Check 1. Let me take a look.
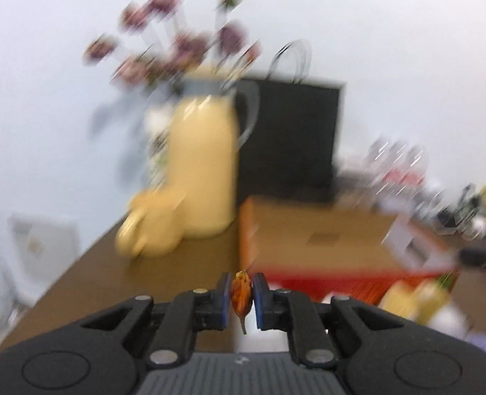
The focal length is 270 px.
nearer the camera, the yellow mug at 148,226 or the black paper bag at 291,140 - The yellow mug
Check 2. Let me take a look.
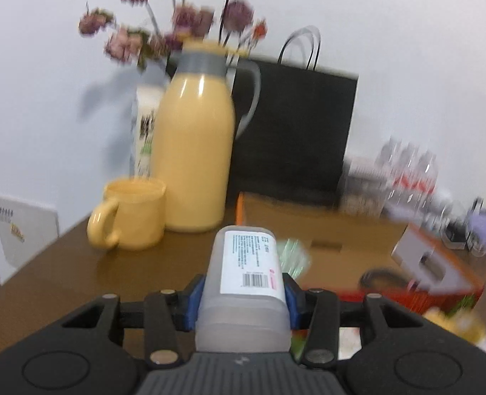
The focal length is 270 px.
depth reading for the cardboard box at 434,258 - 13.6 in
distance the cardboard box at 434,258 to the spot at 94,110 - 34.3 in
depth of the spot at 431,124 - 23.5 in
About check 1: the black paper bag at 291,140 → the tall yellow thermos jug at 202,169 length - 9.4 in
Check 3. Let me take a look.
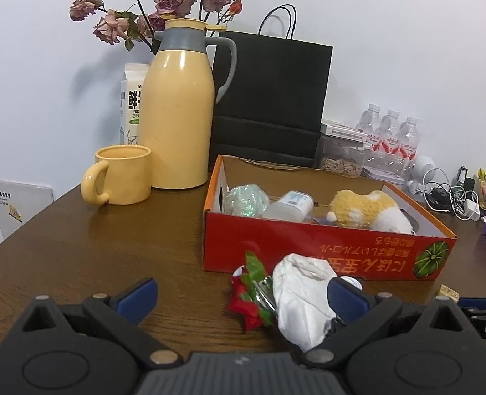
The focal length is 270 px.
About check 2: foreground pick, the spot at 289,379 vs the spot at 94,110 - The spot at 289,379
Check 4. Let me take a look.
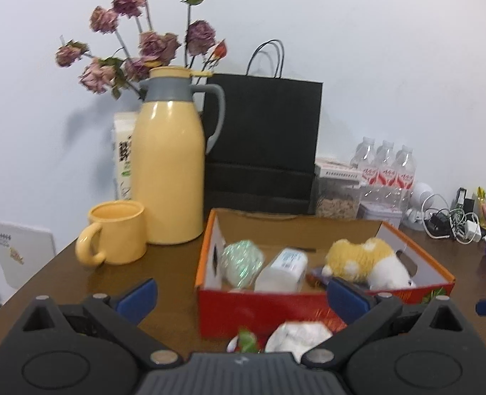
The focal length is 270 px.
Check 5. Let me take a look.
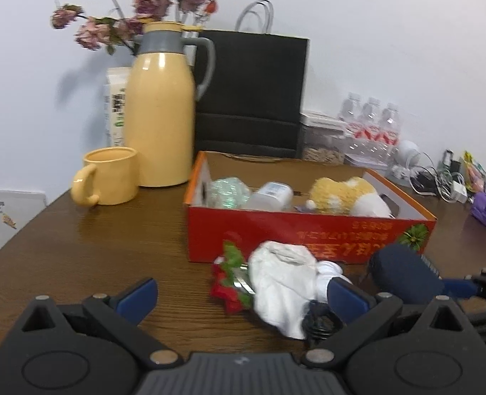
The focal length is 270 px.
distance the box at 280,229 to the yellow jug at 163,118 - 11.8 in
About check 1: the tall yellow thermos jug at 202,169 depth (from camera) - 18.8 in
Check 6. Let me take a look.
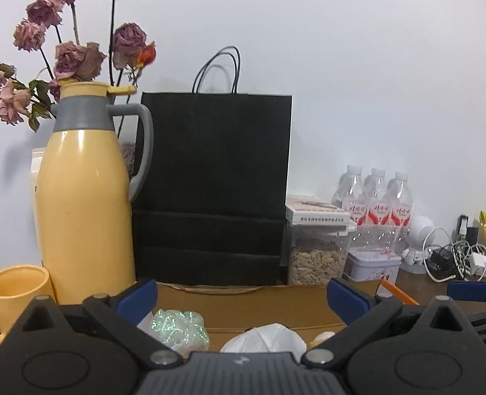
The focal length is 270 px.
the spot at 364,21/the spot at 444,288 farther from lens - The spot at 364,21
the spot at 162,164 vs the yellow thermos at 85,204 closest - The yellow thermos at 85,204
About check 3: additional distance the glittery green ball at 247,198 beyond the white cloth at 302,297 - 6.2 in
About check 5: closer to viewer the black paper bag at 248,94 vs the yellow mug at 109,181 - The yellow mug
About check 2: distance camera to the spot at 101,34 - 22.9 in
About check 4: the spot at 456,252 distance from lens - 20.1 in
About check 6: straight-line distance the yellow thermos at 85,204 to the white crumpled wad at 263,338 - 9.6 in
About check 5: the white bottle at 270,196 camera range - 12.4 in
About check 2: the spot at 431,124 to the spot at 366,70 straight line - 9.7 in
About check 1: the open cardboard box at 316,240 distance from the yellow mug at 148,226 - 12.7 in
